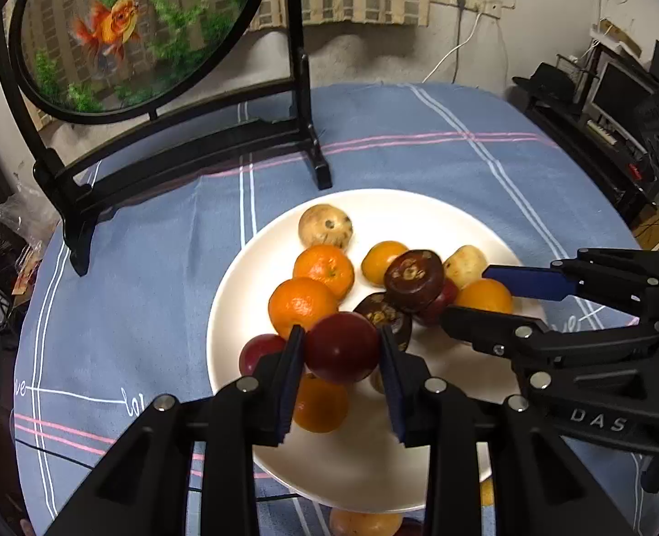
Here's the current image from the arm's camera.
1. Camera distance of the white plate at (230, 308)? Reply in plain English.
Looks like 19.9 centimetres.
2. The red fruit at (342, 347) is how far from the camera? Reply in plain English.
The red fruit at (342, 347) sits about 10.3 centimetres away.
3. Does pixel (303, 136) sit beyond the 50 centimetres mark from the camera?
No.
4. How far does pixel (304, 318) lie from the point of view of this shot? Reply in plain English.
It's 16.2 centimetres away.
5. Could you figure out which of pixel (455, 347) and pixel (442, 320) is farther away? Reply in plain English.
That's pixel (455, 347).
